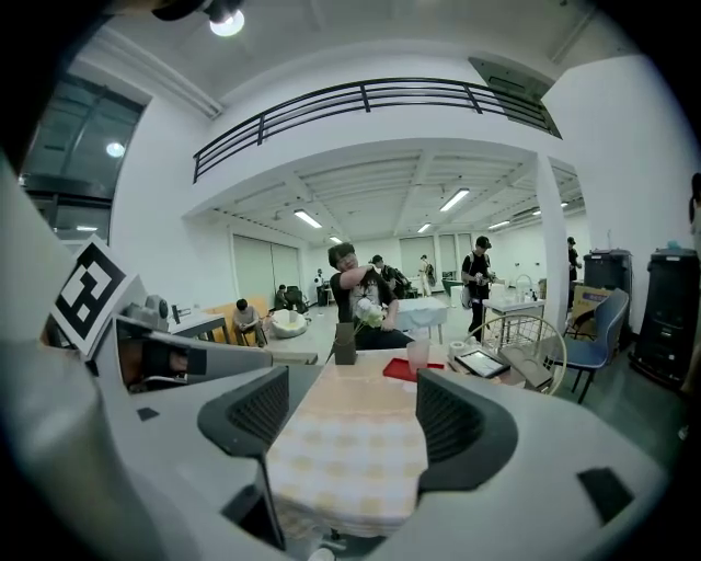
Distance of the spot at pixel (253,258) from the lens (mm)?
3571 mm

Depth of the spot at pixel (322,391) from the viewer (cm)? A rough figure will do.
46 cm

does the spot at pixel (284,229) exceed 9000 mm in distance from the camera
no

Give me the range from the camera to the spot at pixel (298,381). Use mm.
1489 mm

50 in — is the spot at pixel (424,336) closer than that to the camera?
no

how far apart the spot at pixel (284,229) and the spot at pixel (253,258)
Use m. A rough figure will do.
1.16 m

